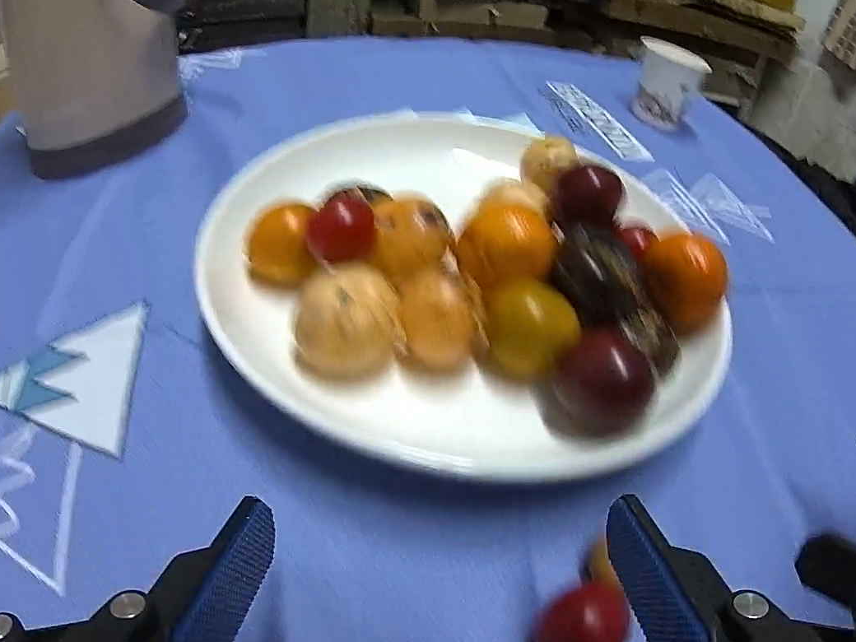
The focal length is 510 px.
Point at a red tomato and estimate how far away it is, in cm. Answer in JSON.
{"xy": [341, 232], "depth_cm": 19.4}
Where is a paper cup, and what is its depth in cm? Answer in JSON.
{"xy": [675, 72], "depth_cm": 39.5}
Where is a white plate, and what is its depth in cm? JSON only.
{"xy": [469, 425], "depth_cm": 19.6}
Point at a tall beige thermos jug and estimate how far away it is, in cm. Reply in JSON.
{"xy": [103, 28], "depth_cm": 24.0}
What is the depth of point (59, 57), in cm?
23.7
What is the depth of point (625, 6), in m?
1.012
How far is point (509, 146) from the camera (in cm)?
31.1
